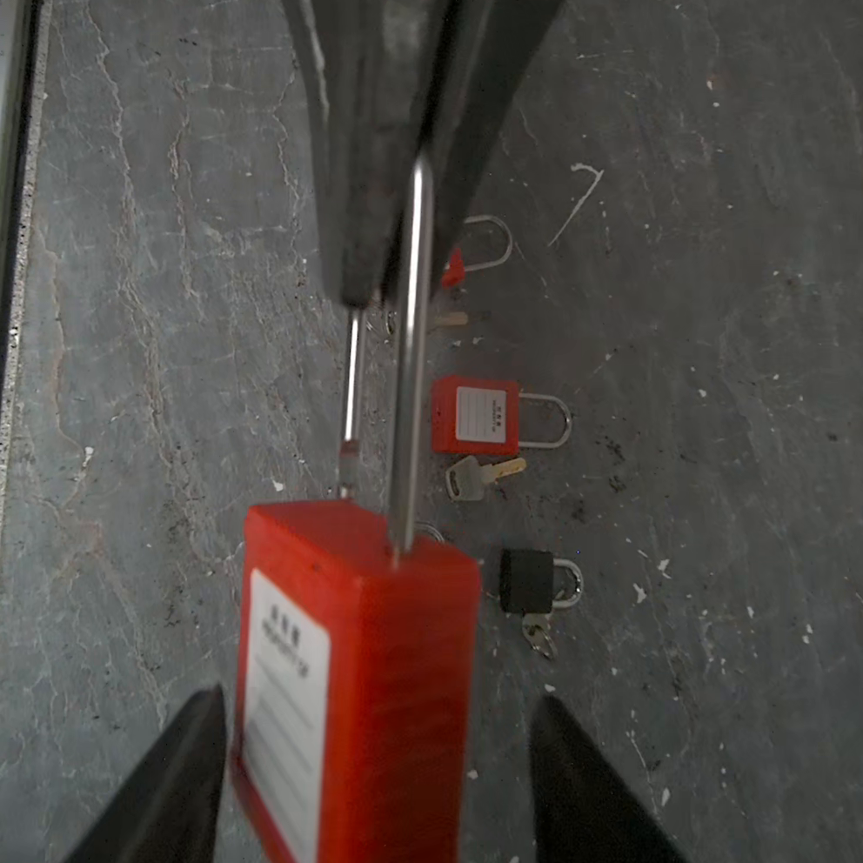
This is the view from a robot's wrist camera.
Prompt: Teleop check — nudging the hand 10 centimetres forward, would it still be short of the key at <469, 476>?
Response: yes

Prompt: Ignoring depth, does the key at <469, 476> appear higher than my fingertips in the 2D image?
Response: yes

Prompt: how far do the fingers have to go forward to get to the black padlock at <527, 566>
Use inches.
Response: around 8 inches

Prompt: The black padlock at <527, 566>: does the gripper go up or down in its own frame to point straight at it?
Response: down

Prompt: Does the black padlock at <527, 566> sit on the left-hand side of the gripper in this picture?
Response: no

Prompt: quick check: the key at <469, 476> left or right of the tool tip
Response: right

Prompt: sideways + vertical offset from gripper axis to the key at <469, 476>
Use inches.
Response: 2 inches right and 4 inches down

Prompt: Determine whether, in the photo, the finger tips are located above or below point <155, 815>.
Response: above

